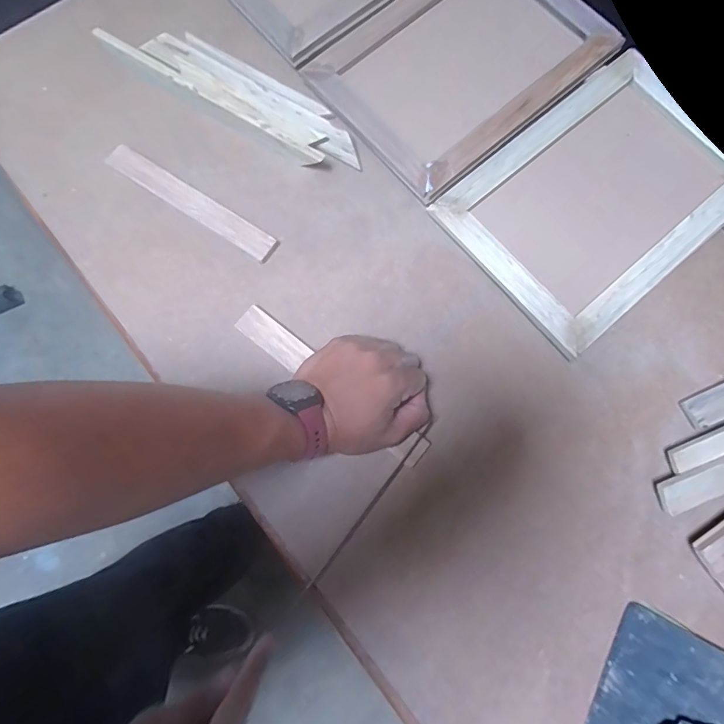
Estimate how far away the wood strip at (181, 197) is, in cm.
45.3
